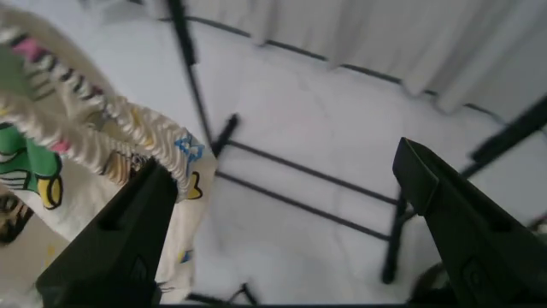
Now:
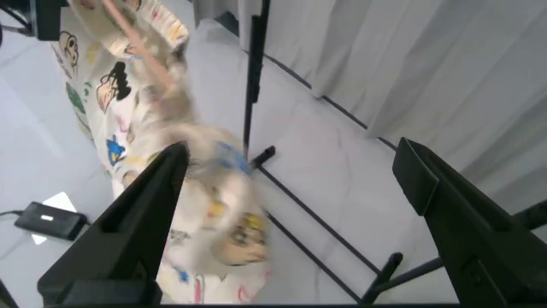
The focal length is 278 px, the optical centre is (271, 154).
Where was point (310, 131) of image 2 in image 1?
[268, 83]
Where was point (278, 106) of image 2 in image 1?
[222, 68]
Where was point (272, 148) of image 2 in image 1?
[235, 116]
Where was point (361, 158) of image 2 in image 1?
[332, 92]
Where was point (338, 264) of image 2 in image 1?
[352, 211]
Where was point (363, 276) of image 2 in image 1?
[382, 213]
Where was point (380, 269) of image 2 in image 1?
[396, 198]
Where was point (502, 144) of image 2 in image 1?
[474, 21]
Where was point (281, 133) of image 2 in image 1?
[238, 94]
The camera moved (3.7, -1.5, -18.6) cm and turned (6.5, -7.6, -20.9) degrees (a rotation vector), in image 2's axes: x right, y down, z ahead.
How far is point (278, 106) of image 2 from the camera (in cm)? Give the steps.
In image 1: (222, 68)
Lens distortion: small
Without the rotation = (222, 68) rotated by (-6.5, 7.6, 20.9) degrees = (286, 97)
Parallax in y = 97 − 106 = -9 px, too small to triangulate
Estimated depth ≈ 157.2 cm
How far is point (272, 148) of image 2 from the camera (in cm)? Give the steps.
In image 1: (235, 116)
Lens distortion: small
Without the rotation = (235, 116) rotated by (-6.5, 7.6, 20.9) degrees = (281, 144)
Parallax in x = 281 − 272 = 9 px, too small to triangulate
Estimated depth ≈ 135.2 cm
